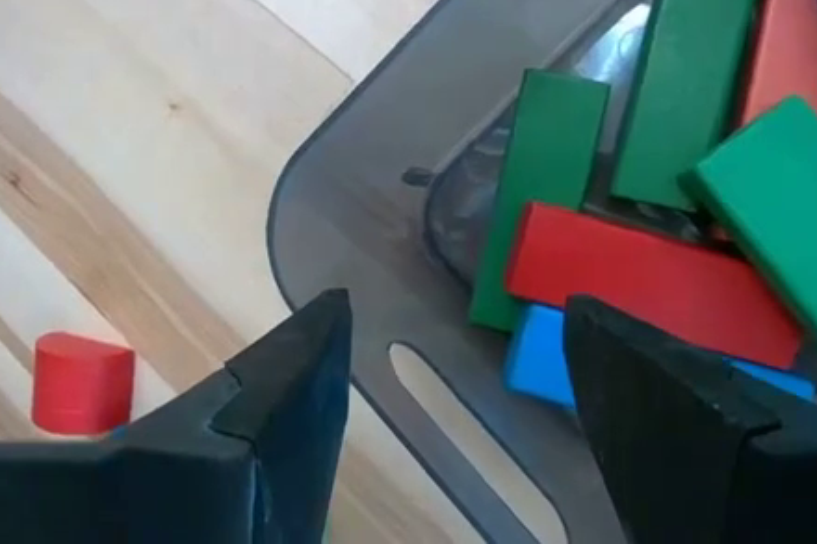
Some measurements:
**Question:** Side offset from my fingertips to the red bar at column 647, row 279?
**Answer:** Estimate: 5.1 cm right.

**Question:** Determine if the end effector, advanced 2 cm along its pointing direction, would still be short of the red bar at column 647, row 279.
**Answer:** Yep.

